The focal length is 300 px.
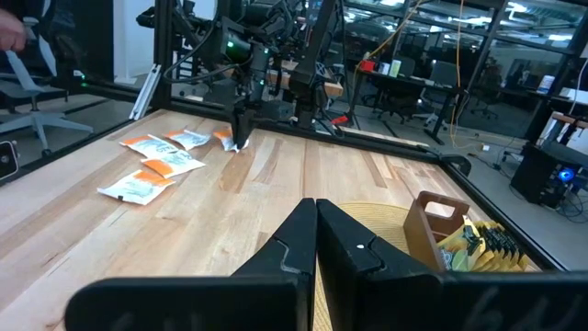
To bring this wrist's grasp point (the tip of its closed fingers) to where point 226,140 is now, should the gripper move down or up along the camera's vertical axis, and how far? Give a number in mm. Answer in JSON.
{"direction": "up", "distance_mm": 69}

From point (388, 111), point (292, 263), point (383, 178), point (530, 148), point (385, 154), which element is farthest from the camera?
point (388, 111)

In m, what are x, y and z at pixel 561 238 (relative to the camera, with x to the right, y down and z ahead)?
(2.114, 0.587, 2.317)

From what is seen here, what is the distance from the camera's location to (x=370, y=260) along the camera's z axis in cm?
6.3

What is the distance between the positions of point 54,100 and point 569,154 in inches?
175.71

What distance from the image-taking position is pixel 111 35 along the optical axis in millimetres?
2419

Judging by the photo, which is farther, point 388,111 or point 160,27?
point 388,111

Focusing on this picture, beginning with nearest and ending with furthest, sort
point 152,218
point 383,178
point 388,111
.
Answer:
point 152,218 → point 383,178 → point 388,111

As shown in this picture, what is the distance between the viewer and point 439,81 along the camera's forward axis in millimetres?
3585

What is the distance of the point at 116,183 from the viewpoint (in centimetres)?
41.4

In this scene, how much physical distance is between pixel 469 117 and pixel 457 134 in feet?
0.847

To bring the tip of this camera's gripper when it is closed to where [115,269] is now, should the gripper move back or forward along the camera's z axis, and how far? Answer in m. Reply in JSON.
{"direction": "forward", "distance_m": 0.177}

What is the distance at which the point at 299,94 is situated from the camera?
2.361 feet

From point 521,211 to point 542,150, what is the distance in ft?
2.290

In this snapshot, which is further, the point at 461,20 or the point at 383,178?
the point at 461,20

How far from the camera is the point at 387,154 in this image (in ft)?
2.549

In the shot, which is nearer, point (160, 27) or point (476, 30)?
point (160, 27)

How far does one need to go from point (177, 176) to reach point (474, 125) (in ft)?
14.220

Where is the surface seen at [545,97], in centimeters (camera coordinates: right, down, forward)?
(293.0, -76.5, 341.9)

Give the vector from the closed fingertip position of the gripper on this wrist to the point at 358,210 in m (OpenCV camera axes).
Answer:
(0.095, 0.056, 0.370)

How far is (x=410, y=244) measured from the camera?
40.9 centimetres

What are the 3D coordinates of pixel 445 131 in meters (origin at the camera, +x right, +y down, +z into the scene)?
(2.057, -0.432, 4.009)

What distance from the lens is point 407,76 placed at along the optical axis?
3.539 meters

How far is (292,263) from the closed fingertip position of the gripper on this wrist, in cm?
4.9

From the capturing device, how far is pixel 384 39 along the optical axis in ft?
11.396

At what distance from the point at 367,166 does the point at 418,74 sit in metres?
3.488

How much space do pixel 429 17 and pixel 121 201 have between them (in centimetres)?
402.3
